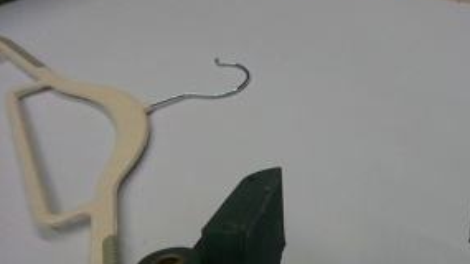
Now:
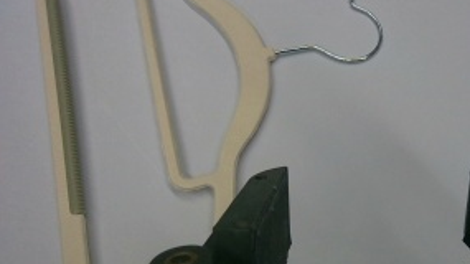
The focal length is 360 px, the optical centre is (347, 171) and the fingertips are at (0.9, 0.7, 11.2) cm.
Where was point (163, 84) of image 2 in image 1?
[32, 154]
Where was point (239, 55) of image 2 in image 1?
[115, 115]
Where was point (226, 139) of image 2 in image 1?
[105, 172]
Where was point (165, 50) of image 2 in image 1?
[37, 130]
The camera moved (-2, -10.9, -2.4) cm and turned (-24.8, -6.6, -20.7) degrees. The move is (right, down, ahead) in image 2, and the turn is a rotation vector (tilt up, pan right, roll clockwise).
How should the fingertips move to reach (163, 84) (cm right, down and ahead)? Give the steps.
Same point in image 1: (32, 154)
Lens distortion: small
With the camera's turn undone = (32, 154) rotated by (24.8, 6.6, 20.7) degrees = (104, -125)
Shift in y = -125 − 84 = -209 px
Pixels from centre = -125 − 171 = -296 px
Depth = (focal length × move down − pixels from centre × move ahead) / shift = (360 × (-10.9) − (-296) × (-2.4)) / (-209) = (-3924 − 710.4) / (-209) = -4634.4 / (-209) = 22.2 cm
Right of the camera ≈ -11.5 cm
Down from the camera ≈ -5.4 cm
Offset = (right, down, depth) − fingertips = (-11.5, -5.4, 22.2) − (0.9, 0.7, 11.2) = (-12.4, -6.1, 11.0) cm
Between the fingers? no
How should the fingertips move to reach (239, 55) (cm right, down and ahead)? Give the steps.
Same point in image 1: (115, 115)
Lens distortion: small
With the camera's turn undone = (115, 115) rotated by (24.8, 6.6, 20.7) degrees = (194, -147)
Shift in y = -147 − 55 = -202 px
Pixels from centre = -147 − 171 = -318 px
Depth = (focal length × move down − pixels from centre × move ahead) / shift = (360 × (-10.9) − (-318) × (-2.4)) / (-202) = (-3924 − 763.2) / (-202) = -4687.2 / (-202) = 23.2 cm
Right of the camera = (x − centre x) × depth / focal length = (239 − 347) × 23.2 / 360 = -7.0 cm
Down from the camera = (y − centre y) × depth / focal length = (55 − 171) × 23.2 / 360 = -7.5 cm
Offset = (right, down, depth) − fingertips = (-7.0, -7.5, 23.2) − (0.9, 0.7, 11.2) = (-7.9, -8.2, 12.0) cm
Between the fingers? no
